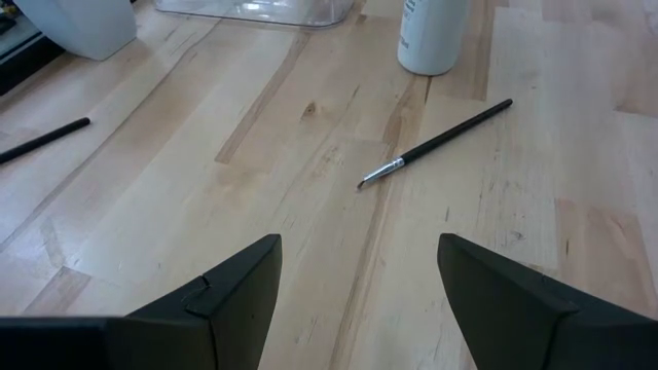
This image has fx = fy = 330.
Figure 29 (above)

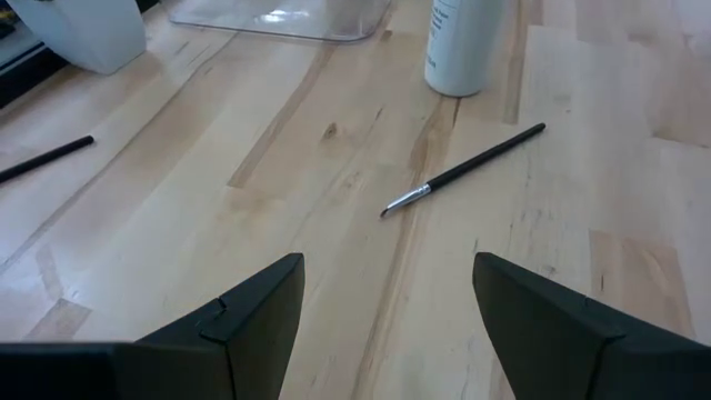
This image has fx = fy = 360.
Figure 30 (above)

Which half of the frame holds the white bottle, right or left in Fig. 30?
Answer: Right.
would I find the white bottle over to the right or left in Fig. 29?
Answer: Right.
